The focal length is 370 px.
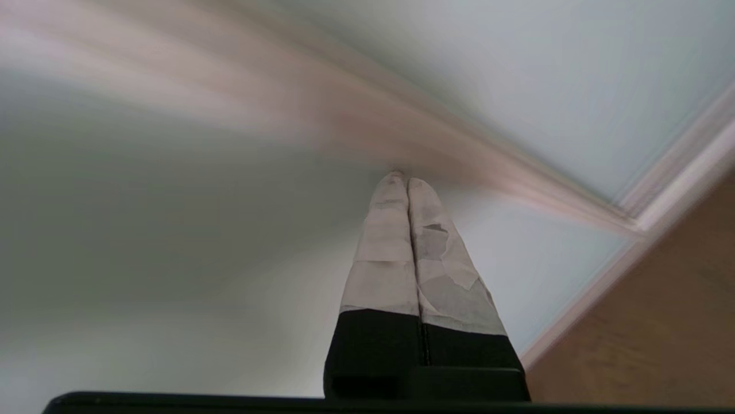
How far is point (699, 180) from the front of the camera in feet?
1.486

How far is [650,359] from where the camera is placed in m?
0.509

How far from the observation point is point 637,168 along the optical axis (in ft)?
1.359

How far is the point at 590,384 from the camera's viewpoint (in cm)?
55.0

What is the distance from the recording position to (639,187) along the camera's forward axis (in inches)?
17.50

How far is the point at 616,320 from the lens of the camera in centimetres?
54.0

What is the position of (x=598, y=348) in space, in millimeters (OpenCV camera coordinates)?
(347, 210, 551)

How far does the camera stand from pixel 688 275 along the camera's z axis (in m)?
0.495

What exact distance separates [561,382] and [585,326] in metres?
0.096

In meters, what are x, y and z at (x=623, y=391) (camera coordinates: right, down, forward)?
(0.368, 0.261, 0.524)

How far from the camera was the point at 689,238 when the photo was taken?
49.8cm

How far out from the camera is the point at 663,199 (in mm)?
464

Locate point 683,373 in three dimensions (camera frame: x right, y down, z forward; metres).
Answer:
(0.420, 0.218, 0.486)
